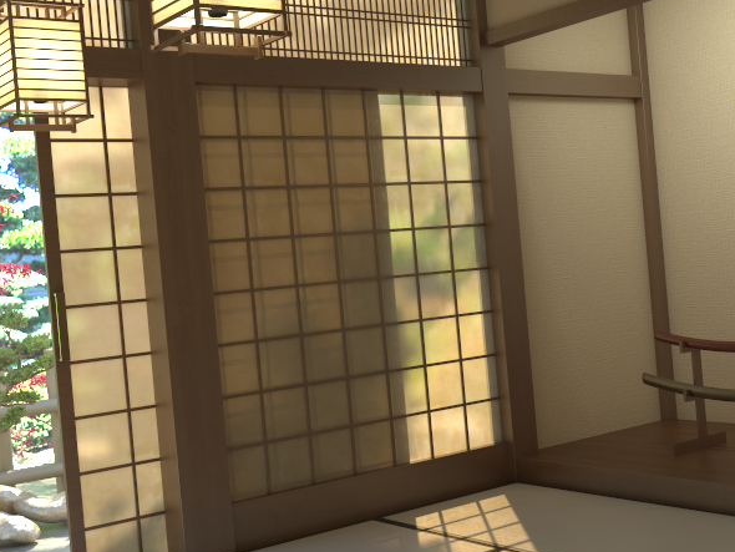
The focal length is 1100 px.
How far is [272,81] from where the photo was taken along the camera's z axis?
546 cm

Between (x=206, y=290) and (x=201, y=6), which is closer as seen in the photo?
(x=201, y=6)

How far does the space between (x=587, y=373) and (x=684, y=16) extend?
7.55 ft

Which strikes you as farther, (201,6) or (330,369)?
(330,369)

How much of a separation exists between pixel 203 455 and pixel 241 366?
48 cm

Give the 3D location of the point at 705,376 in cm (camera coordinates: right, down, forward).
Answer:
(213, 64, 686)

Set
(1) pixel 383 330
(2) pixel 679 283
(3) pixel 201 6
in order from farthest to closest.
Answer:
(2) pixel 679 283, (1) pixel 383 330, (3) pixel 201 6

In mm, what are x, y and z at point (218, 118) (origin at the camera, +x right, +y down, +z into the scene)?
(-717, -759, 5380)

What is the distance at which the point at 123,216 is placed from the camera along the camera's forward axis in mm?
5204

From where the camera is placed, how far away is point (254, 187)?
547 cm

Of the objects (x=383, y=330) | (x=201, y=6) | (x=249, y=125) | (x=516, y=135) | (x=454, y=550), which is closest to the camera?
(x=201, y=6)

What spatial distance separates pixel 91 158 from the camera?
513 cm

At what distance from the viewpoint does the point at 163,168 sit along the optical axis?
5104 mm

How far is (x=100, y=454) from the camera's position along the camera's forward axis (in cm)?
509

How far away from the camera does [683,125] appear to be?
6858 mm

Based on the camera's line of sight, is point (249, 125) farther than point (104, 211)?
Yes

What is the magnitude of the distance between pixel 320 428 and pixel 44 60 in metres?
2.80

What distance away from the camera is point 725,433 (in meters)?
6.12

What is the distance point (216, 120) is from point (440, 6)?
5.25 feet

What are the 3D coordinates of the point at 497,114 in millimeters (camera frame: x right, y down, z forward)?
(746, -928, 6290)

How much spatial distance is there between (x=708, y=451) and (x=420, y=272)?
184 centimetres

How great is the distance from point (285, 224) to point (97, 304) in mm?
1016

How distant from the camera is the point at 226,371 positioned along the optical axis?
211 inches
